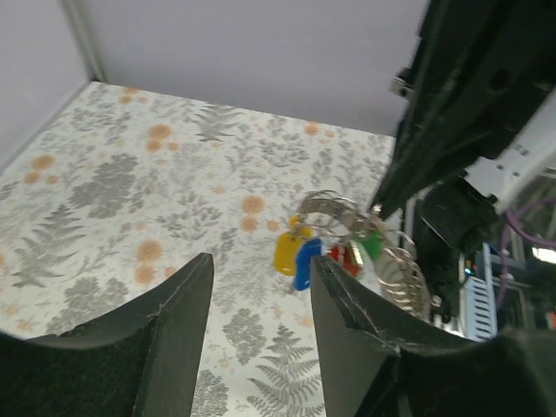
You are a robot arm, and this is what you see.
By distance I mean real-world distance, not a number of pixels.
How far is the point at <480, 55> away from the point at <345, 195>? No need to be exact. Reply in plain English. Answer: It's about 0.48 m.
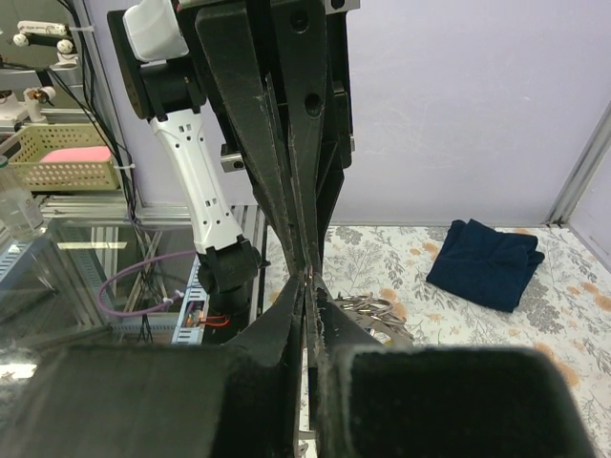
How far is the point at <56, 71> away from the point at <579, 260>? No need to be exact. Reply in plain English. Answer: It's about 1.09 m.
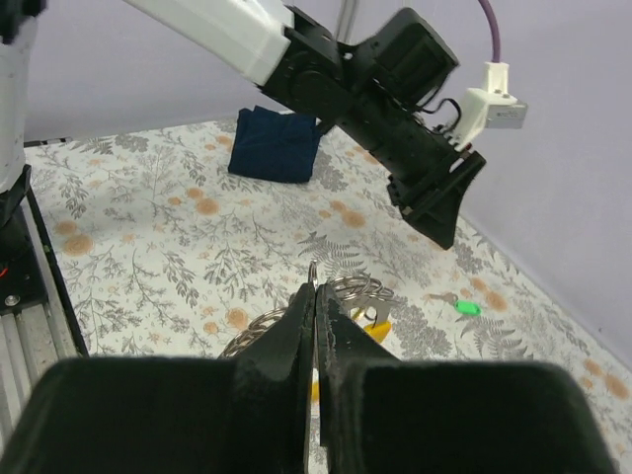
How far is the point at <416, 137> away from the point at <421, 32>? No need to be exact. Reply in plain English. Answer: It's about 0.10 m.
